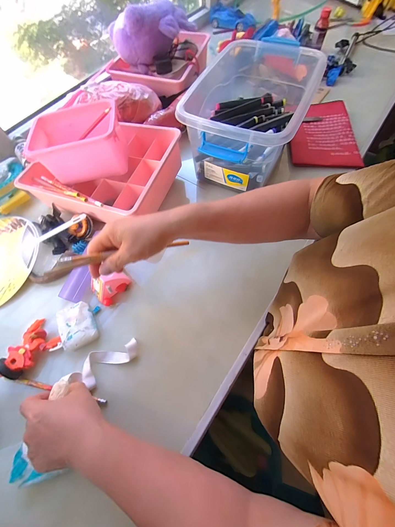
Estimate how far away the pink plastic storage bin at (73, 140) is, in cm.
43.8
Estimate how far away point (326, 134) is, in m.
0.572
